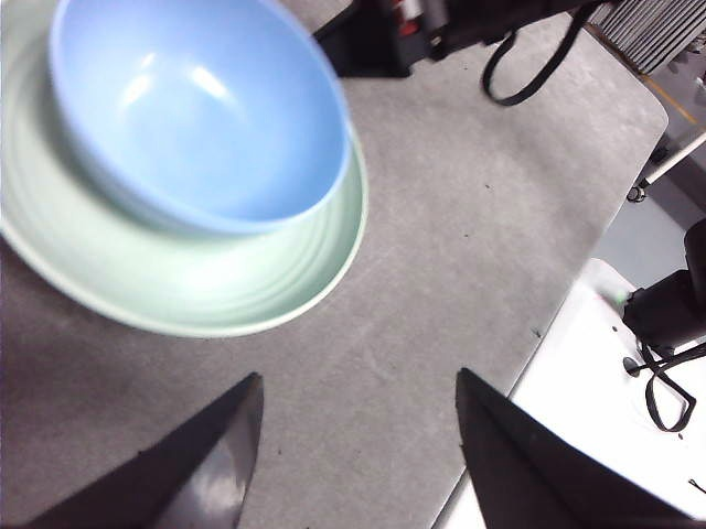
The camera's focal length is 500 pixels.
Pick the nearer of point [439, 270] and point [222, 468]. point [222, 468]
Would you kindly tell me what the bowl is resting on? The bowl is resting on the plate.
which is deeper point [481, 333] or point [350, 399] point [481, 333]
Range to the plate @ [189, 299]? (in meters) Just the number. 0.28
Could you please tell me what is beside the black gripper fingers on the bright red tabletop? The tabletop is grey, not red.
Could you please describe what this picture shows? A close-up view from a gripper shows dishes on a grey tabletop, with black robotic parts and cables around them and a white surface at the lower right.
